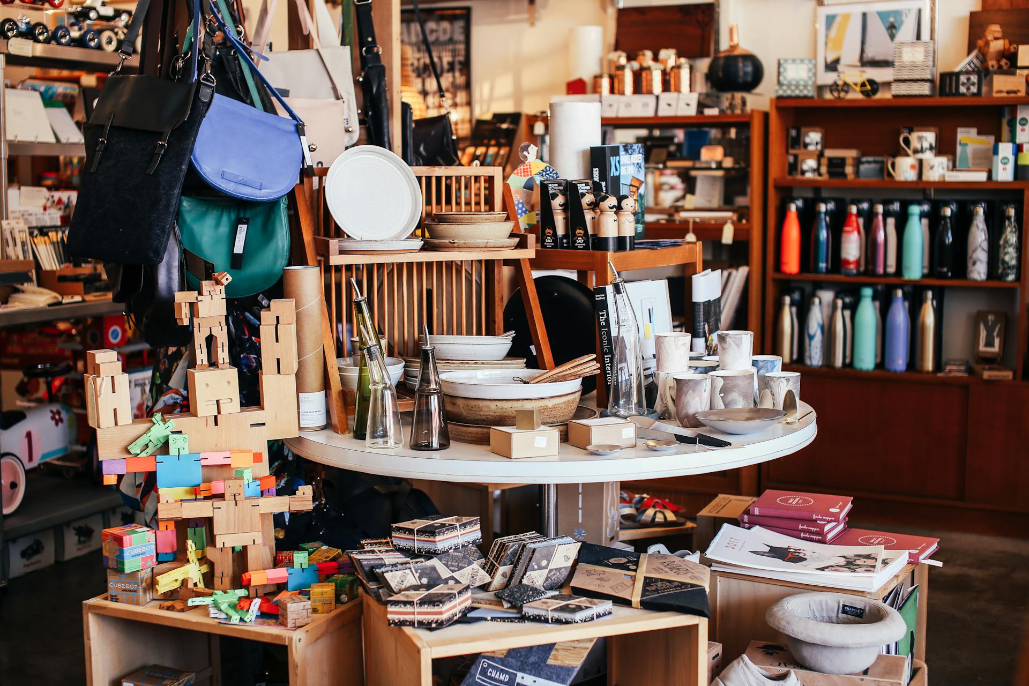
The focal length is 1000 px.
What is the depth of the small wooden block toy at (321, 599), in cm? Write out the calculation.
Edges: (322, 582), (322, 613)
Real size ≈ 6.7 cm
Apparent size = 613 − 582 = 31 px
Distance = focal length × real size / apparent size = 1000 × 6.7 / 31 = 216.1 cm
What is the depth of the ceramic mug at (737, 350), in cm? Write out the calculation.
Edges: (735, 330), (735, 369)
Real size ≈ 9.8 cm
Apparent size = 369 − 330 = 39 px
Distance = focal length × real size / apparent size = 1000 × 9.8 / 39 = 251.3 cm
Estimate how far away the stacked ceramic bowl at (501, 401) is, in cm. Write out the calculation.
Edges: (443, 400), (579, 400)
Real size ≈ 30.3 cm
Apparent size = 579 − 443 = 136 px
Distance = focal length × real size / apparent size = 1000 × 30.3 / 136 = 222.8 cm
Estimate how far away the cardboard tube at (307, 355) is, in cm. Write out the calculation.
Edges: (301, 266), (309, 430)
Real size ≈ 38.3 cm
Apparent size = √((309 − 301)² + (430 − 266)²) = 164 px
Distance = focal length × real size / apparent size = 1000 × 38.3 / 164 = 233.5 cm
